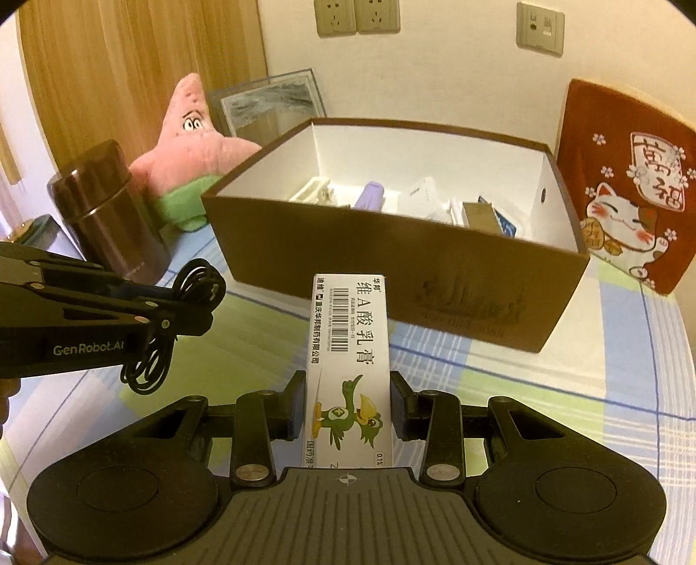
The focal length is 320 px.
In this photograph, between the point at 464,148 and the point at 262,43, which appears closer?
the point at 464,148

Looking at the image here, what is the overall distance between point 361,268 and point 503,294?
0.12 m

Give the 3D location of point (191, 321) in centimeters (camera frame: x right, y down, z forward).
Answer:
(-9.3, 1.2, 17.8)

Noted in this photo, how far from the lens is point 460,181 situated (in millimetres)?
418

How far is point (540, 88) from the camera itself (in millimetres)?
406

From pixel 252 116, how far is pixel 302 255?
1.363 feet

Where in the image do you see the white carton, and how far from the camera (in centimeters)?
(350, 343), 14.0 centimeters

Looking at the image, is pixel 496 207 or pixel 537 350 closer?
pixel 537 350

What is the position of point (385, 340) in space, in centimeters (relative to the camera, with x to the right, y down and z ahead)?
(1.7, 1.7, 14.2)

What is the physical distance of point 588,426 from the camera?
210mm

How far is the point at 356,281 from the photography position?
0.16 m

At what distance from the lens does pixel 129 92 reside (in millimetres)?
332

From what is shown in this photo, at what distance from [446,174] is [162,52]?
0.50 meters

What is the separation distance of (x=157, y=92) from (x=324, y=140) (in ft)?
0.97

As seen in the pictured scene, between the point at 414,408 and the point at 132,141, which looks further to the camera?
the point at 132,141

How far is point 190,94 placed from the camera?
1.287 ft

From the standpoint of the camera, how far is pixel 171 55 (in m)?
0.36

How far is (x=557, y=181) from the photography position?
0.28 m
